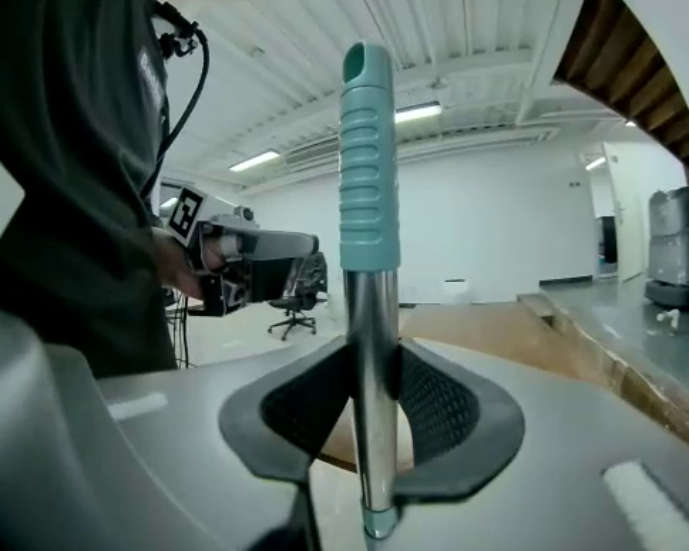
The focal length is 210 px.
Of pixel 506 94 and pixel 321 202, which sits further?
pixel 321 202

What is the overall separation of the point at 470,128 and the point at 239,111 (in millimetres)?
3341

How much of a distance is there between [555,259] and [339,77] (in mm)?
3745

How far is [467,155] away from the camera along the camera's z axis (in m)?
2.608

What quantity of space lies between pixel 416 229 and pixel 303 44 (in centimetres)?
281.8

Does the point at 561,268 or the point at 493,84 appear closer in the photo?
the point at 493,84

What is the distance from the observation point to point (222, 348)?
251.9cm

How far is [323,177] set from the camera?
3.742 meters

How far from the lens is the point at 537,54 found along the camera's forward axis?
2.383 feet

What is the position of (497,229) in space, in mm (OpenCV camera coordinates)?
(2225, -587, 2614)

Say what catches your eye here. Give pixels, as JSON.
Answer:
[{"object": "ribbed teal handle", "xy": [366, 168]}]

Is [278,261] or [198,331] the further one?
[198,331]

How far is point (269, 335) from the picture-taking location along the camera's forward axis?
287.1 centimetres

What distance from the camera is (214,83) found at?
1.563m

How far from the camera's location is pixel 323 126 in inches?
100.67

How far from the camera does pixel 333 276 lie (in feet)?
12.757

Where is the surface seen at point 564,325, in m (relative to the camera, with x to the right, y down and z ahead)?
(2.031, 0.603, 1.461)

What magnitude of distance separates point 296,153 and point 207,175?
2.096 m
